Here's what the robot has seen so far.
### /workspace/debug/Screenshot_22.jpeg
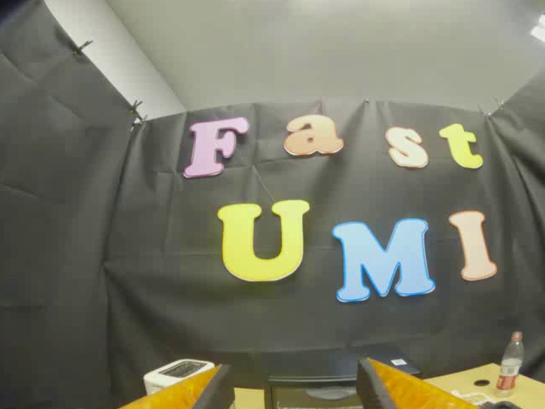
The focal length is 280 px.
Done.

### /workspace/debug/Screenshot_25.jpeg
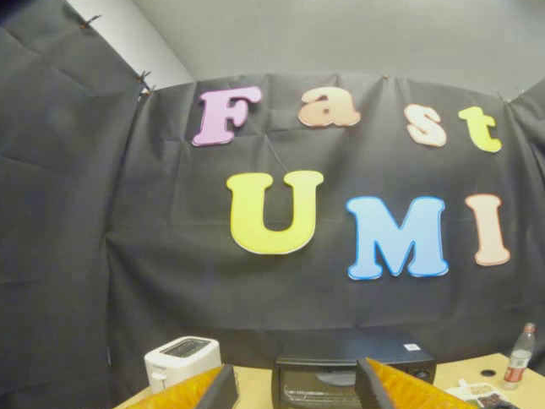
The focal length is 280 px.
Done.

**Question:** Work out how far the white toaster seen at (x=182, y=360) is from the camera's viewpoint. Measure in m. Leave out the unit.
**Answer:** 0.507

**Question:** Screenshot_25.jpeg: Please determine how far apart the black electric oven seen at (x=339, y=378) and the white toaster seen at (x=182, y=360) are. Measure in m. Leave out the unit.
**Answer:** 0.363

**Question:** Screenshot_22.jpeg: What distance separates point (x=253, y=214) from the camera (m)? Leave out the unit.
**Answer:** 1.058

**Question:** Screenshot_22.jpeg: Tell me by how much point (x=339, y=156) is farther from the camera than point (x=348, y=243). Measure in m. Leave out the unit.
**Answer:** 0.204

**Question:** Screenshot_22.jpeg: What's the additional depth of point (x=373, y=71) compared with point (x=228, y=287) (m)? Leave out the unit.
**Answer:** 1.308

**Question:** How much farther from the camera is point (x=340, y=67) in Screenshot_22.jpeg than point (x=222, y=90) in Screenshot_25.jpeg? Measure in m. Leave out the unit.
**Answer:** 1.024

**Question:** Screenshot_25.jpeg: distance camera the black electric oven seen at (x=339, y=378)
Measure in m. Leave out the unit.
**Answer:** 0.423

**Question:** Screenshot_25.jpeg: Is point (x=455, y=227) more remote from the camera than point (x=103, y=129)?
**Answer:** no

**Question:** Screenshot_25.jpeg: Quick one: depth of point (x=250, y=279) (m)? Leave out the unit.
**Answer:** 0.879

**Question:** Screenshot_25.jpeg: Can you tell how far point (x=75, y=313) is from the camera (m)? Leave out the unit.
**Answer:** 0.669

